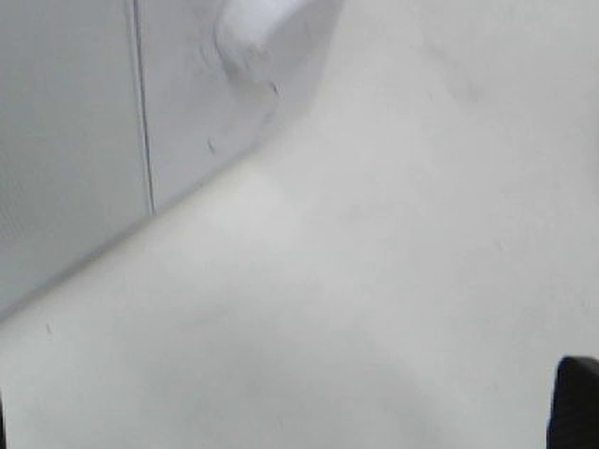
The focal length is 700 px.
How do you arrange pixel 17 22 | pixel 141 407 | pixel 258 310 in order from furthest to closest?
pixel 258 310, pixel 141 407, pixel 17 22

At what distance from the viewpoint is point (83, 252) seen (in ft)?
0.95

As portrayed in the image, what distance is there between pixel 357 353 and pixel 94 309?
0.384 ft

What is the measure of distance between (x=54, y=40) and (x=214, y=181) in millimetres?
164

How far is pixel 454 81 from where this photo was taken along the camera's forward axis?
1.307 feet

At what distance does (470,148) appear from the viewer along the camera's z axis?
0.38m

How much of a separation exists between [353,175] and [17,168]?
186mm

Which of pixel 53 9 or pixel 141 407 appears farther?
pixel 141 407

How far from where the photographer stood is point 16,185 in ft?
0.72

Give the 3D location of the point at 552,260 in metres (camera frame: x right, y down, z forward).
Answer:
(0.125, 0.018, 0.352)

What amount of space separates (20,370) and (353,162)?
18.6 centimetres

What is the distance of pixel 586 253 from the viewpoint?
0.36 m

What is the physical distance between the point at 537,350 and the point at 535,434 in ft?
0.13

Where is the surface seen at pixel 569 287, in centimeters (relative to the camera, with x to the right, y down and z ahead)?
(13.1, 3.1, 34.6)

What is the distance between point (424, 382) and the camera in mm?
313

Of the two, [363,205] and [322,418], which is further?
[363,205]

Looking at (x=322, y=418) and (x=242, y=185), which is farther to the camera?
(x=242, y=185)

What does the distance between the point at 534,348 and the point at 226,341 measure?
142mm

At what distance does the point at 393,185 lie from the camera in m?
0.36

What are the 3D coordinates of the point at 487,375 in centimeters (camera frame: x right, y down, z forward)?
(8.4, 6.8, 31.8)

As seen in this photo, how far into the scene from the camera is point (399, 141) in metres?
0.37

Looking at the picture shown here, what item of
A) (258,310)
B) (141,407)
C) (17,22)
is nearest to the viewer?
(17,22)

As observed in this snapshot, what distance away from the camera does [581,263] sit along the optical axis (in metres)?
0.35
